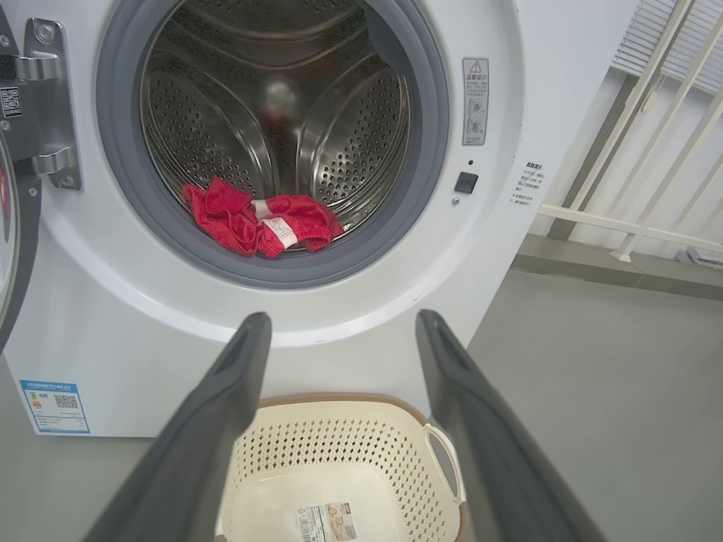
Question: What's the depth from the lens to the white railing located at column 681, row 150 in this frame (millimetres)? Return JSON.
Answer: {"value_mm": 1379}

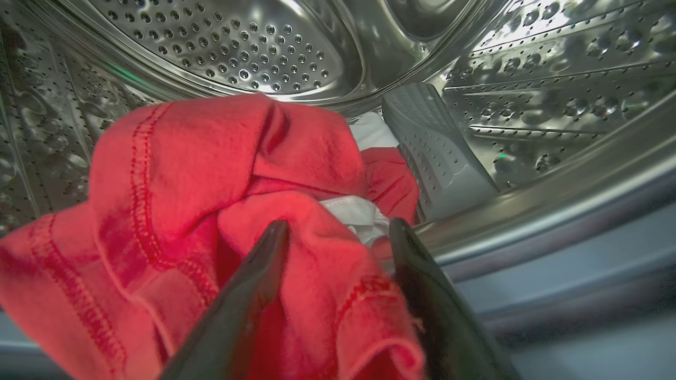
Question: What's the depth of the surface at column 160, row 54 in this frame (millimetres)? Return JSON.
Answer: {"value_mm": 275}

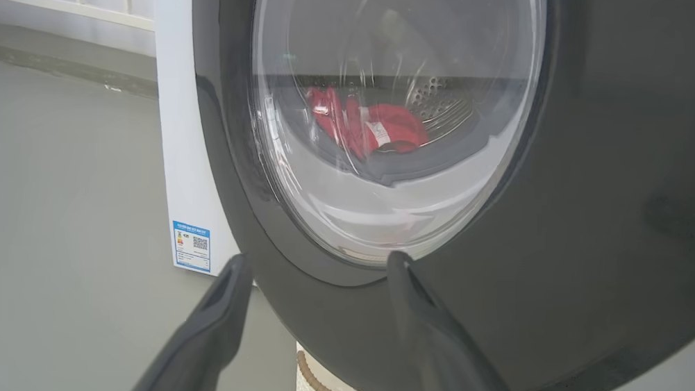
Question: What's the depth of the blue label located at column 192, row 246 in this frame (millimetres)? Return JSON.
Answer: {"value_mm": 580}

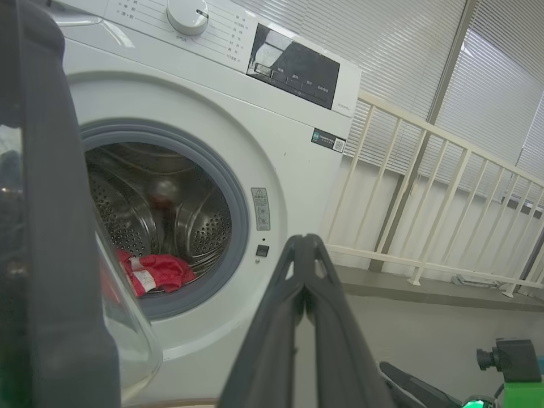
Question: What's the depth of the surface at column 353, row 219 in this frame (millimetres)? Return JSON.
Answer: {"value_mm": 1546}

